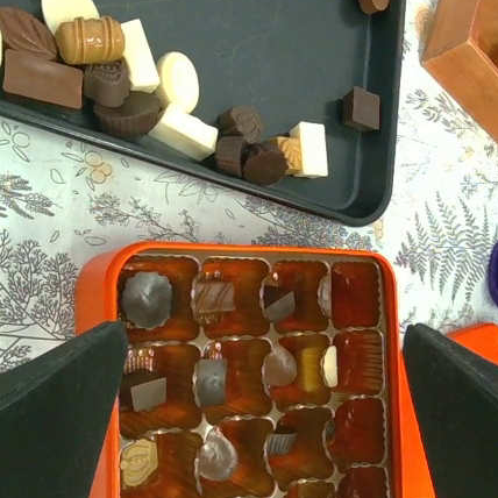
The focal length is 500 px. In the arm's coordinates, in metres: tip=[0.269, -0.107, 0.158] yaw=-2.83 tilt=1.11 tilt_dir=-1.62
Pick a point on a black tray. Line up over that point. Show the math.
Black tray: pixel (287, 54)
Where the gripper would land: (110, 329)
Gap right in the picture ≈ 0.116 m
Gap up in the picture ≈ 0.195 m
Picture right, in the arm's axes = (cos(yaw), sin(yaw)) = (cos(-2.83), sin(-2.83)) = (-0.952, -0.307)
Picture up, in the arm's axes = (-sin(yaw), cos(yaw)) = (0.307, -0.952)
Move = gap right × picture right + gap up × picture up = 0.116 × (-0.952, -0.307) + 0.195 × (0.307, -0.952) = (-0.051, -0.221) m
New position = tip + move = (0.269, -0.107) + (-0.051, -0.221) = (0.218, -0.328) m
Distance to move = √((-0.051)² + (-0.221)²) = 0.227 m
Already lined up (within 0.02 m)? 0.227 ≥ 0.02, so no
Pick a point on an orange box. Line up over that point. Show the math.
Orange box: pixel (98, 286)
Where the gripper would land: (110, 329)
Gap right in the picture ≈ -0.019 m
Gap up in the picture ≈ 0.020 m
Picture right, in the arm's axes = (cos(yaw), sin(yaw)) = (cos(-2.83), sin(-2.83)) = (-0.952, -0.307)
Picture up, in the arm's axes = (-sin(yaw), cos(yaw)) = (0.307, -0.952)
Move = gap right × picture right + gap up × picture up = -0.019 × (-0.952, -0.307) + 0.020 × (0.307, -0.952) = (0.024, -0.013) m
New position = tip + move = (0.269, -0.107) + (0.024, -0.013) = (0.293, -0.120) m
Distance to move = √(0.024² + (-0.013)²) = 0.027 m
Already lined up (within 0.02 m)? 0.027 ≥ 0.02, so no
